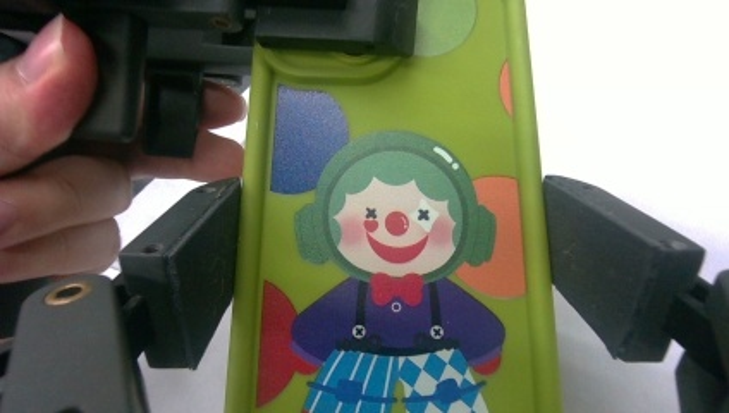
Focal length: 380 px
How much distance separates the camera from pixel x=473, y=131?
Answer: 4 inches
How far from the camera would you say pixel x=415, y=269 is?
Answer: 3 inches
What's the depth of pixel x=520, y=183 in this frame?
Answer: 3 inches
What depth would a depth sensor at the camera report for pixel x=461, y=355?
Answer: 3 inches
